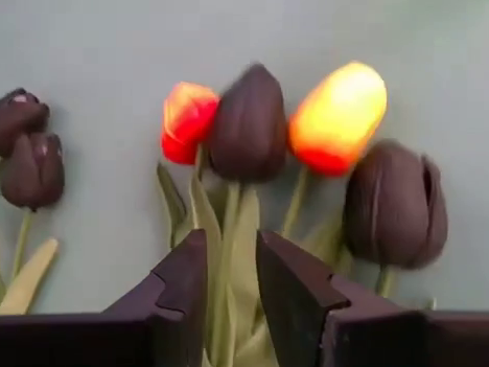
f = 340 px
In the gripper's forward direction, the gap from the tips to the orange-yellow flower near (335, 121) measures 3 cm.
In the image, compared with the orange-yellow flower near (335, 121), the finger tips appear lower.
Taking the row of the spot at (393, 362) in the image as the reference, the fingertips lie above it.
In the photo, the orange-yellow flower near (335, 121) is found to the right of the gripper.
